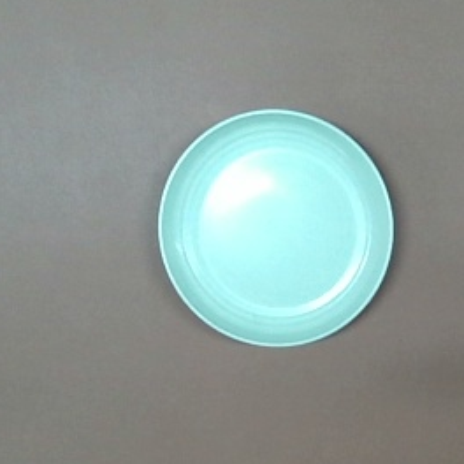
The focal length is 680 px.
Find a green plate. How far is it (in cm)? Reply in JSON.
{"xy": [276, 231], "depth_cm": 59.6}
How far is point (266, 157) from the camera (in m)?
0.583
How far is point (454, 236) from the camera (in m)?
0.598
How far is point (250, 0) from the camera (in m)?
0.563
